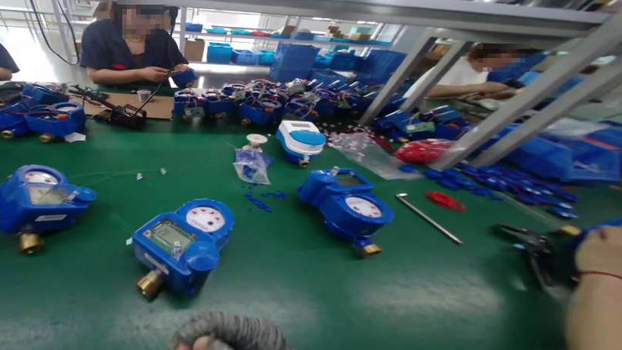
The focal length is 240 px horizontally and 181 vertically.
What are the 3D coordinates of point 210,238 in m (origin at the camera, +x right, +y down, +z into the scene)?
(-0.119, 0.110, 0.300)

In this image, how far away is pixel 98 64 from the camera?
73.7cm

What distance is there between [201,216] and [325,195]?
0.768 ft

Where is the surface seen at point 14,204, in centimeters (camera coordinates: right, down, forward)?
(-40.1, 7.3, 21.4)

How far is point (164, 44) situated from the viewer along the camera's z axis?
0.91 m

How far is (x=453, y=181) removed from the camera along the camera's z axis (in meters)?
0.91

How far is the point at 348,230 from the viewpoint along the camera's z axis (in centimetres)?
50.3

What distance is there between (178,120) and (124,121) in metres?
0.19

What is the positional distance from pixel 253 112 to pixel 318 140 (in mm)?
273

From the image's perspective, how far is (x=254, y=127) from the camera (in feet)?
2.65

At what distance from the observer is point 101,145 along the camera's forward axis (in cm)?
51.4

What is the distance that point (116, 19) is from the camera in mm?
635

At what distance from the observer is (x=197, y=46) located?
3.72 meters

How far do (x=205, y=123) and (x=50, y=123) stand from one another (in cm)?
46.0

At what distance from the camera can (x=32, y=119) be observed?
36.1 centimetres

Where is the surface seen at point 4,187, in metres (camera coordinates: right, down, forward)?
(-0.466, 0.046, 0.229)
